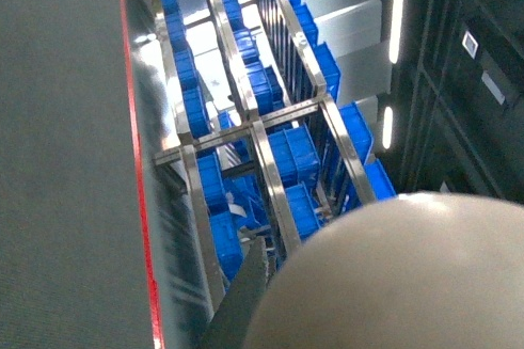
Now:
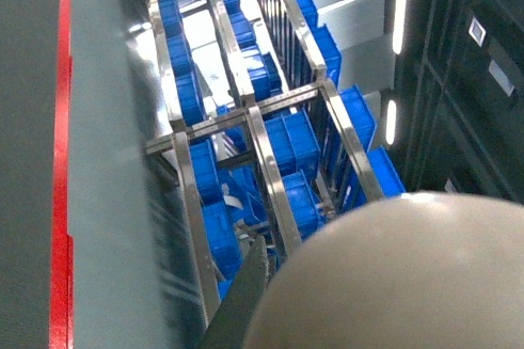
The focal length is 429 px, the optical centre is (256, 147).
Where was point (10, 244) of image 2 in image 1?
[132, 289]
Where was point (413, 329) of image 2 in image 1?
on the gripper
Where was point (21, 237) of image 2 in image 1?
[136, 283]
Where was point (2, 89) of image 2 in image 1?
[113, 177]
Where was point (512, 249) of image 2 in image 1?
on the gripper
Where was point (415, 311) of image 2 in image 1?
on the gripper
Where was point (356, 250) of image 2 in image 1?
on the gripper
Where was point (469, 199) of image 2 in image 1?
on the gripper
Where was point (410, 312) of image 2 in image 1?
on the gripper
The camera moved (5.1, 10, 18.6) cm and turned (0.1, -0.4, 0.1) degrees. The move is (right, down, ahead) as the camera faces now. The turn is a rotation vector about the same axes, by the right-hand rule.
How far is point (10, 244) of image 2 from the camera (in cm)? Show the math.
In image 1: (132, 289)
Lens distortion: small
Without the rotation = (132, 289) rotated by (-0.1, 0.4, -0.1) degrees = (135, 290)
Disparity in x = 135 - 10 = 125 px
Pixels from centre = 135 - 256 = -121 px
Depth = (focal length * move right - pixels from centre * move ahead) / disparity = (429 * 5.1 - (-121) * 18.6) / 125 = (2187.9 - (-2250.6)) / 125 = 4438.5 / 125 = 35.5 cm
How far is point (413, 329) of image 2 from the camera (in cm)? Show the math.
In image 1: it moves with the camera, so can't triangulate
Depth: about 6.9 cm
